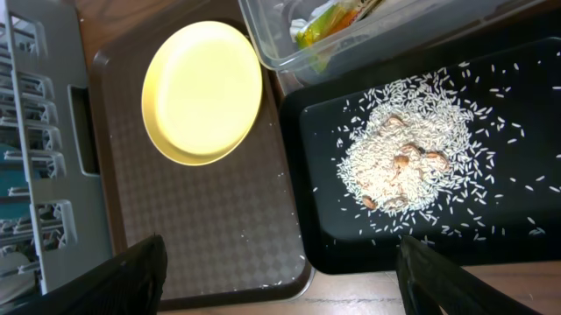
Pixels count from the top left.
Looking at the gripper, is the dark brown serving tray near column 216, row 206 off to its left or its right?
left

How far does the yellow plate near column 202, row 88 sit to either side of the jaws (mm)? Leave out the unit. Use signs: + is right.
-103

After a 620 mm push forward along its pointing axis, is the end effector still shy of the yellow plate near column 202, row 88? (yes/no)
no

